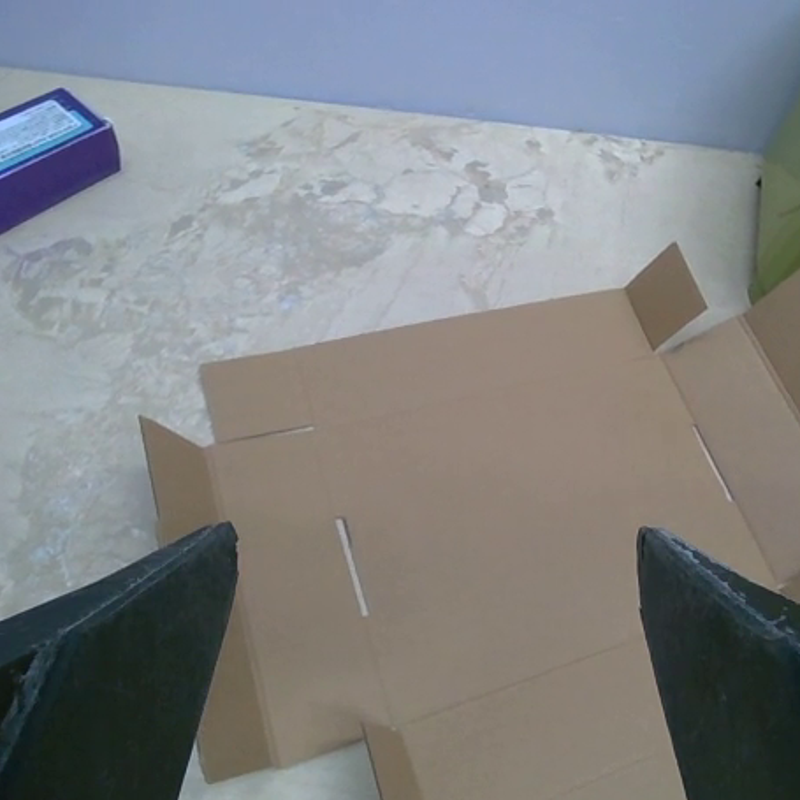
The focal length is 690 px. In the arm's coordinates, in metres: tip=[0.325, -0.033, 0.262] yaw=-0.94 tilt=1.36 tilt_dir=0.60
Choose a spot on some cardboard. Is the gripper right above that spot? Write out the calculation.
Cardboard: pixel (435, 487)
Where the gripper would land: (370, 700)
Error right in the picture ~ 0.031 m
Error up in the picture ~ 0.124 m
Picture right, in the arm's axes = (cos(yaw), sin(yaw)) = (cos(-0.94), sin(-0.94)) = (0.590, -0.808)
Picture up, in the arm's axes = (-sin(yaw), cos(yaw)) = (0.808, 0.590)
Move = error right * picture right + error up * picture up = 0.031 * (0.590, -0.808) + 0.124 * (0.808, 0.590) = (0.118, 0.048) m
New position = tip + move = (0.325, -0.033) + (0.118, 0.048) = (0.443, 0.015) m
Distance to move = sqrt(0.118**2 + 0.048**2) = 0.127 m
Lined up (within 0.02 m)? 0.127 >= 0.02, so no
